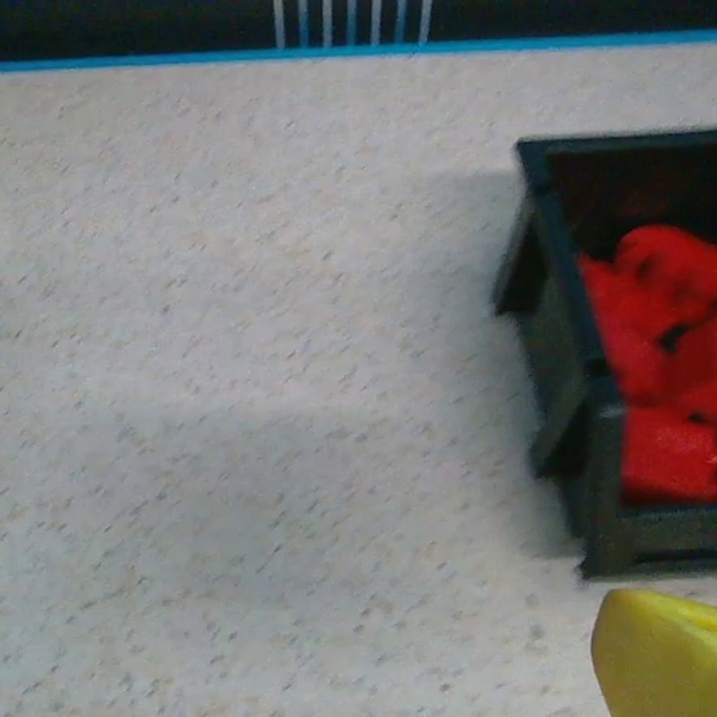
(1) Q: lateral offset of the black rectangular open-top bin seen at (711, 183) from the end effector's fingertips. I need it in centimeters. Just the number. Use signs: + is left.
Solution: -19.0
(2) With 10 centimeters more along my pointing direction, would I still be short of the black rectangular open-top bin seen at (711, 183)?
Solution: Yes.
